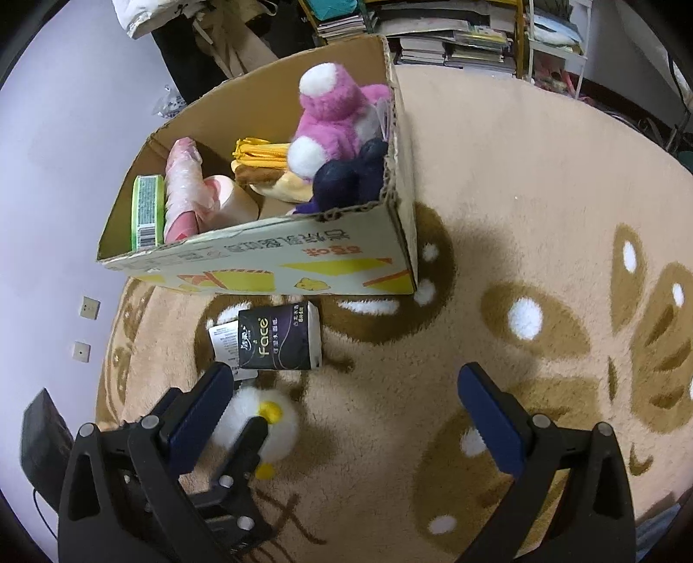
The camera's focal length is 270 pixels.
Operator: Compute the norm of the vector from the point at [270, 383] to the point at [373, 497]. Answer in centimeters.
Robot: Best guess: 11.9 centimeters.
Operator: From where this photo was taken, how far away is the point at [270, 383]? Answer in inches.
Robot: Around 7.8 inches.
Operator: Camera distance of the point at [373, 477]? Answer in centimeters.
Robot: Looks like 15.1 centimeters.
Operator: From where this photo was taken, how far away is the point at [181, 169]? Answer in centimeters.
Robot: The point at [181, 169] sits about 17.2 centimeters away.
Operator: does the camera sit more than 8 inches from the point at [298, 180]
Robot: no
